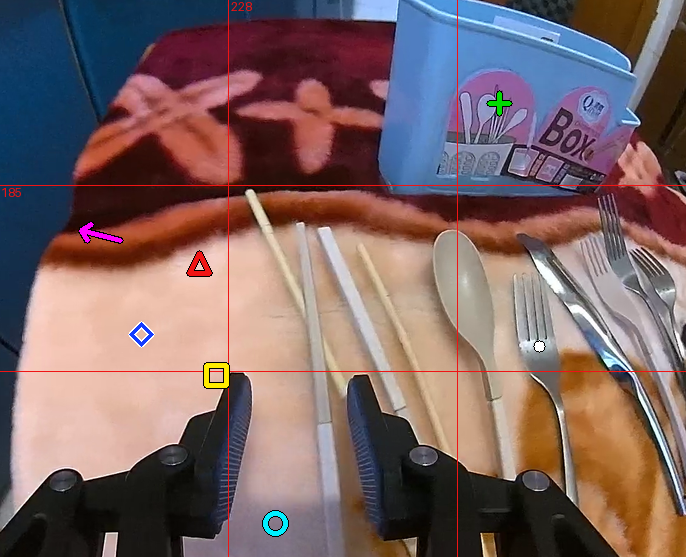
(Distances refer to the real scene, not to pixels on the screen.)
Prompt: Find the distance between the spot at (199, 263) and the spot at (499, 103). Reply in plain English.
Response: They're about 170 millimetres apart.

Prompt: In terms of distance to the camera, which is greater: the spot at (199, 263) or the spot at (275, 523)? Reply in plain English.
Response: Probably the spot at (199, 263).

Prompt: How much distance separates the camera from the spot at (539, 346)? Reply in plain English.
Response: It's about 162 millimetres away.

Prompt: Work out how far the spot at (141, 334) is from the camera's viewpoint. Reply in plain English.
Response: Depth: 145 millimetres.

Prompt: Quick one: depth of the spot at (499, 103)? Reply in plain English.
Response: That's 166 millimetres.

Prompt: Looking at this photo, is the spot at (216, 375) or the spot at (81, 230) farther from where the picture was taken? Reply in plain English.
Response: The spot at (81, 230) sits farther back.

